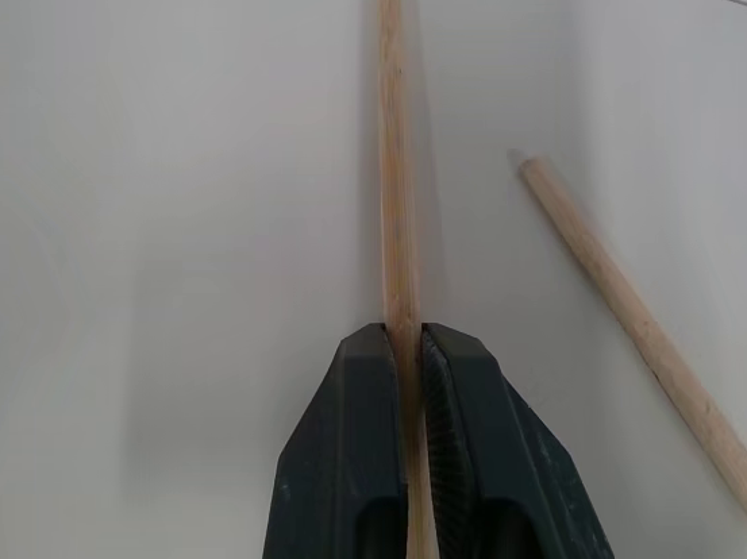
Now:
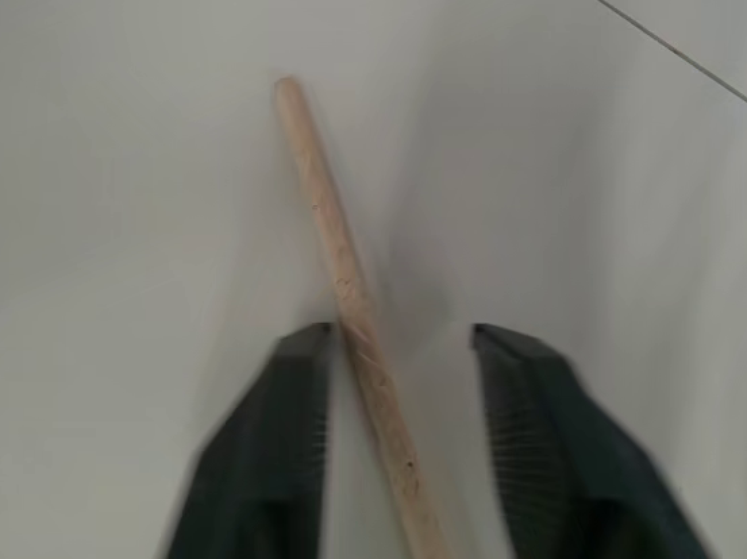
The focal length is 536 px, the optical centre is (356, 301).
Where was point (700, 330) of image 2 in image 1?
out of view
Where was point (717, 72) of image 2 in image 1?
out of view
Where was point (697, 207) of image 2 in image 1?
out of view
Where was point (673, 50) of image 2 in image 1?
out of view
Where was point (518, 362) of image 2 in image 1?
on the gripper
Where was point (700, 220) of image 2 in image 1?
out of view
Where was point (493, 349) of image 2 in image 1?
on the gripper
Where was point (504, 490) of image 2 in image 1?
on the gripper
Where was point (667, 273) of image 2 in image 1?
out of view
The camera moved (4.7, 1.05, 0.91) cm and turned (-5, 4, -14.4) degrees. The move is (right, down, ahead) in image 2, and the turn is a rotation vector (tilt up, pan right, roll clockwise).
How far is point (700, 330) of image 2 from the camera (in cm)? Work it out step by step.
Match in image 1: out of view, so can't triangulate
Depth by eye ~ 12.6 cm
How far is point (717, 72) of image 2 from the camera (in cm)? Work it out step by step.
Match in image 1: out of view, so can't triangulate
Depth by eye ~ 13.7 cm
